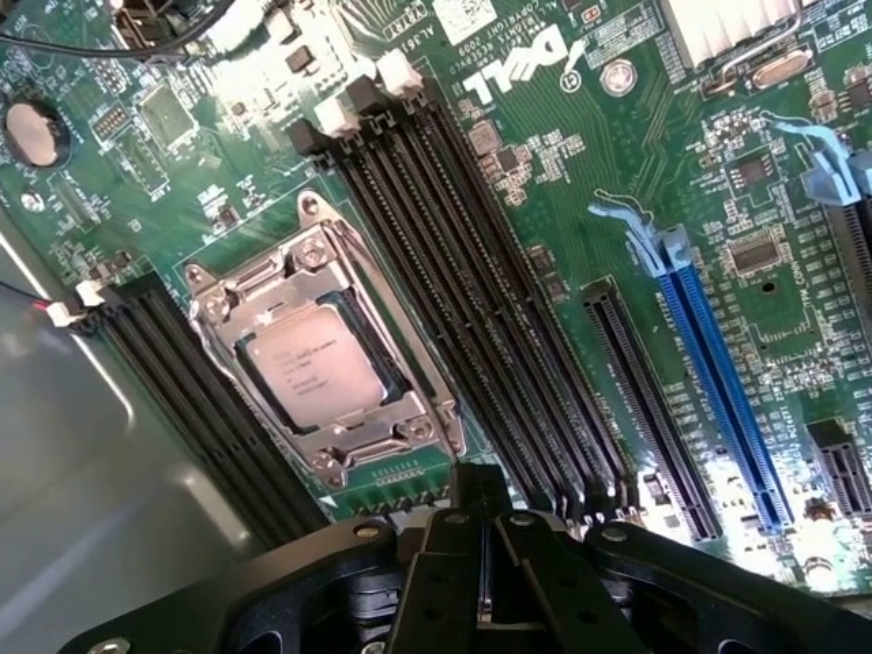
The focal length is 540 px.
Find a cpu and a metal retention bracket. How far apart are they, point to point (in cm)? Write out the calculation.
Cpu: at (318, 371), depth ≈ 18.5 cm
Metal retention bracket: at (394, 409), depth ≈ 18.3 cm
Difference in the image plane ≈ 2.9 cm
Depth difference = 18.5 - 18.3 = 0.2 cm
Total distance = sqrt(difference in the image plane^2 + depth difference^2) = sqrt(2.9^2 + 0.2^2) = 2.9 cm
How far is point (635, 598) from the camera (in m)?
0.10
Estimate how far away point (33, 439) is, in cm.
19.0
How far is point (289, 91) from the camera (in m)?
0.15
